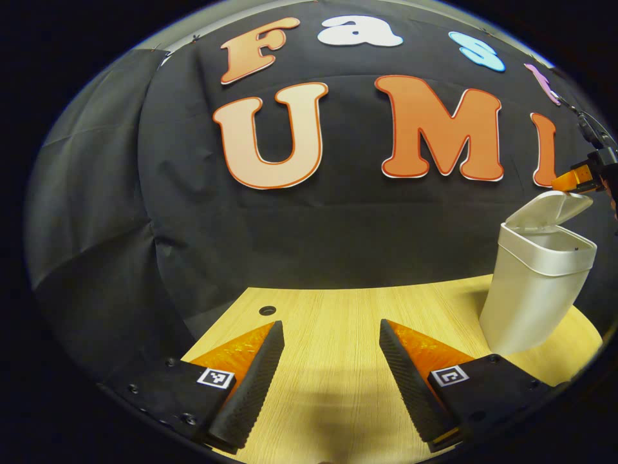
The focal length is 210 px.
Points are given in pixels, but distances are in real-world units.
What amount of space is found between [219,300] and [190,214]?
0.343 m

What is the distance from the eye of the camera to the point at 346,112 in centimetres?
38.4

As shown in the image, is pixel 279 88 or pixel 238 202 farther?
pixel 238 202

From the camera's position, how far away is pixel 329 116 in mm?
396

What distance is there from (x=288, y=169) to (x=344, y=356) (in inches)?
19.17

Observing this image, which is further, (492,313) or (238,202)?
(238,202)

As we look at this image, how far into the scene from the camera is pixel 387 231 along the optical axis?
1.572 ft

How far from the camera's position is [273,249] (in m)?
0.565

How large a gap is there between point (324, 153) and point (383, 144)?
0.135 metres

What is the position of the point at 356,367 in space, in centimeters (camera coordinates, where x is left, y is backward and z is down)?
(-8.5, -31.3, 30.0)

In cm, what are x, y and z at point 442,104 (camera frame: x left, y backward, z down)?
(-30.0, -31.6, -34.6)

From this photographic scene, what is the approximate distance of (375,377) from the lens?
0.277m

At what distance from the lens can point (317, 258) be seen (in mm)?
550

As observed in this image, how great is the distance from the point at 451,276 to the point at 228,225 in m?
0.679

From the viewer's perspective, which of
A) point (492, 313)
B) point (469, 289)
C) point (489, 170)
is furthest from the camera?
point (469, 289)

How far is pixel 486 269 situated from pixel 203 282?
91.9cm

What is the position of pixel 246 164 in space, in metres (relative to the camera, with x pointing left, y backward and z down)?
(0.161, -0.480, -0.192)

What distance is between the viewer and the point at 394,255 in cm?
50.2

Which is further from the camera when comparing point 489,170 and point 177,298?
point 177,298

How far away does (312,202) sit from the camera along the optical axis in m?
0.487

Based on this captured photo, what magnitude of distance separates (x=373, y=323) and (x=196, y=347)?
46.0 cm

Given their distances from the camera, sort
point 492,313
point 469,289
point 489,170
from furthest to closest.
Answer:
1. point 469,289
2. point 489,170
3. point 492,313

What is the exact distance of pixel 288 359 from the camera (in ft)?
1.177
